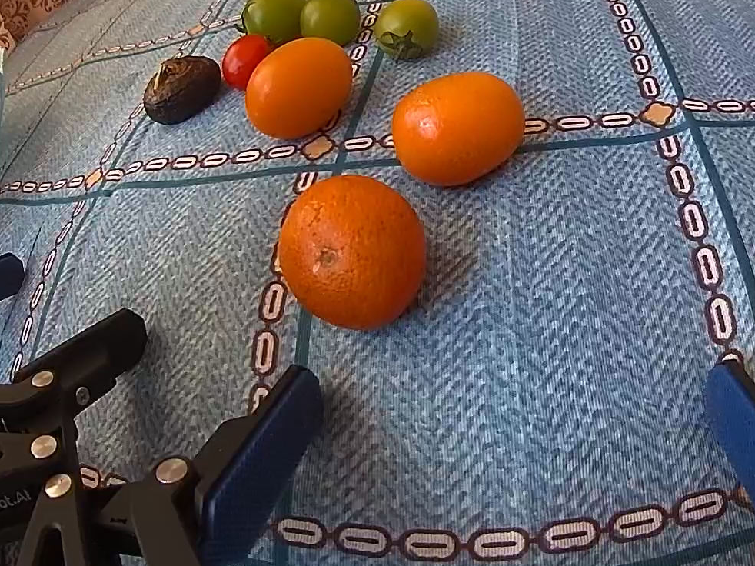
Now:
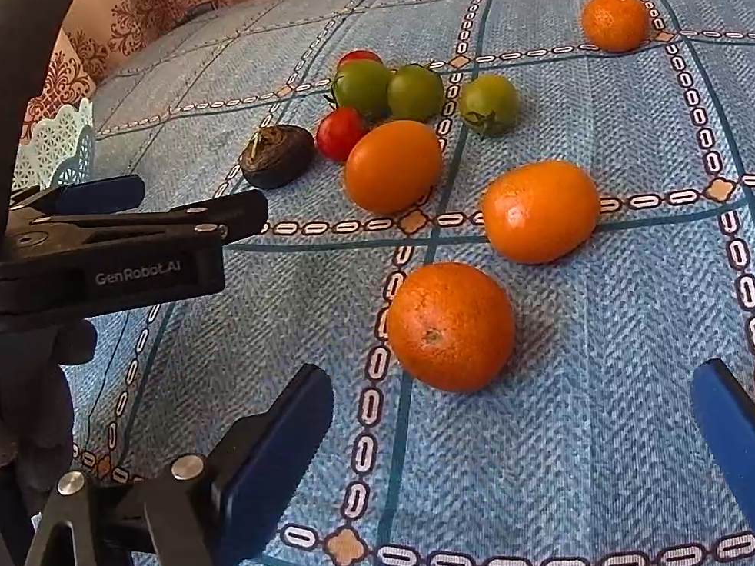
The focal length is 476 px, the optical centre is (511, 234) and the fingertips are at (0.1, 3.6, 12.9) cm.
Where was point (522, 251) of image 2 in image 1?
[436, 168]
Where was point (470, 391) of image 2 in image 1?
[375, 328]
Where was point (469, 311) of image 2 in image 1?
[371, 227]
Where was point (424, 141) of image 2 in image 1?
[332, 59]
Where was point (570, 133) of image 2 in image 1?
[493, 57]
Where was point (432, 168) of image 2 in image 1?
[341, 90]
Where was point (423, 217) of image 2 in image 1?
[329, 142]
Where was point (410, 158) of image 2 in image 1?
[315, 75]
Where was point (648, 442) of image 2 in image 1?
[588, 386]
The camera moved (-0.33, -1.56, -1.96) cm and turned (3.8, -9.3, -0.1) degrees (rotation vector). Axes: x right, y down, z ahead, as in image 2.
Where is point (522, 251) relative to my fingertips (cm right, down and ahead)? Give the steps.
Same point in image 1: (436, 168)
Lens distortion: small
Without the rotation = (436, 168) rotated by (-3.8, 9.3, 0.1) degrees = (514, 201)
Shift in y = 201 − 251 = -50 px
Pixels from centre = 201 − 234 = -33 px
Depth = (focal length × move down − pixels from centre × move ahead) ÷ shift = (476 × (-1.56) − (-33) × (-1.96)) ÷ (-50) = (-742.56 − 64.68) ÷ (-50) = -807.24 ÷ (-50) = 16.1 cm
Right of the camera = (x − centre x) × depth ÷ focal length = (522 − 511) × 16.1 ÷ 476 = 0.4 cm
Down from the camera = (y − centre y) × depth ÷ focal length = (251 − 234) × 16.1 ÷ 476 = 0.6 cm
Offset = (right, down, depth) − fingertips = (0.4, 0.6, 16.1) − (0.1, 3.6, 12.9) = (0.3, -3.0, 3.2) cm
Would closing now pinch that exact spot? no
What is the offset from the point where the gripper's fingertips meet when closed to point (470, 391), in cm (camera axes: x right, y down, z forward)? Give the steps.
Same point in image 1: (375, 328)
Lens distortion: too large to triangulate
Depth ≈ 13.4 cm
Right of the camera ≈ -1.2 cm
Down from the camera ≈ 4.6 cm
Offset = (right, down, depth) − fingertips = (-1.2, 4.6, 13.4) − (0.1, 3.6, 12.9) = (-1.3, 1.0, 0.5) cm
Would closing now pinch that exact spot? maybe
